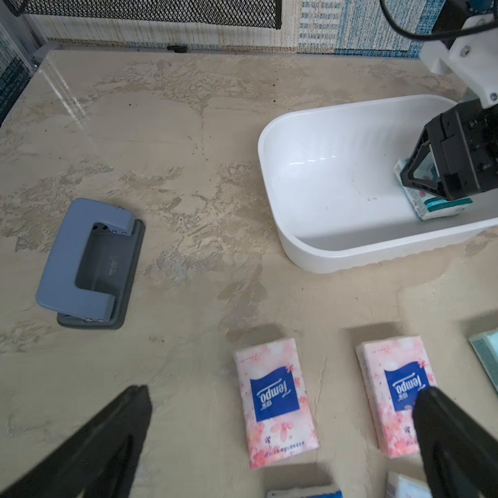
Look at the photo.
<question>If a loop walks image rows from top to bottom, which of the grey hole punch or the pink packet near [281, 434] does it hit last?</question>
<answer>the pink packet</answer>
<question>Reading the scene left to right like a line of text, which comes first, the pink packet near [281, 434] or the grey hole punch?</question>
<answer>the grey hole punch</answer>
<question>Asked which side of the pink packet near [281, 434] the grey hole punch is on, which answer would be the truth, right or left?</question>
<answer>left</answer>
